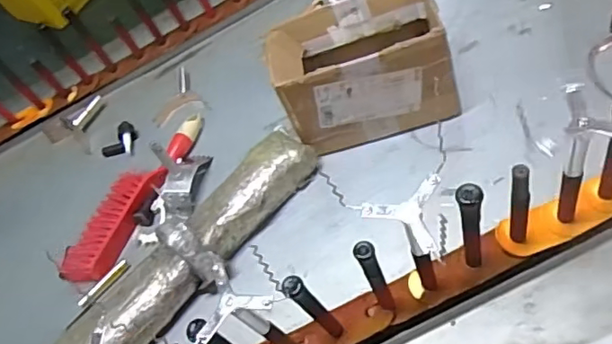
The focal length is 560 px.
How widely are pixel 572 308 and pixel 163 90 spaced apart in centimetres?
76.0

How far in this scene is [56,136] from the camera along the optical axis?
3.349 ft

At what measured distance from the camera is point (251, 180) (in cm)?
72.9

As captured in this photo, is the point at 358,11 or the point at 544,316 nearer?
the point at 544,316

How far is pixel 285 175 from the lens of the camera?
0.74 m

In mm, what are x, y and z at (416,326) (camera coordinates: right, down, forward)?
(118, 166, 610)

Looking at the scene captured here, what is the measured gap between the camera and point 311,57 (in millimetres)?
774

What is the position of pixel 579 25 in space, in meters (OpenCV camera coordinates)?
(0.356, -0.192, 0.765)

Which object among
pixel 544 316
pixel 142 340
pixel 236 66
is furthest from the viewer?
pixel 236 66

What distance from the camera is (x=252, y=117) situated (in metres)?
0.93

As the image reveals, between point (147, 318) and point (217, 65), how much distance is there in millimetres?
459

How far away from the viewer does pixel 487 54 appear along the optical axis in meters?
0.80

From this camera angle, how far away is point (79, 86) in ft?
3.37

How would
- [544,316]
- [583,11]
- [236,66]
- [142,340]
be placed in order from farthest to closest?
[236,66] → [583,11] → [142,340] → [544,316]

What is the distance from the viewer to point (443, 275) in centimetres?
60.6

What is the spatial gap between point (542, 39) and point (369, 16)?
23.8cm

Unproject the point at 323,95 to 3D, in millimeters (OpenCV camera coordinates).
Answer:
(20, -94, 694)

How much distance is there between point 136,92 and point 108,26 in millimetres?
128

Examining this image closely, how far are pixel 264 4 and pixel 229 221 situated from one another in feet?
1.57

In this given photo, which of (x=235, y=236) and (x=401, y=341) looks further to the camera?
(x=235, y=236)

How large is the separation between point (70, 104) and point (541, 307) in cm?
84.4

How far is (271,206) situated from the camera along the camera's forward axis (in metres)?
0.74
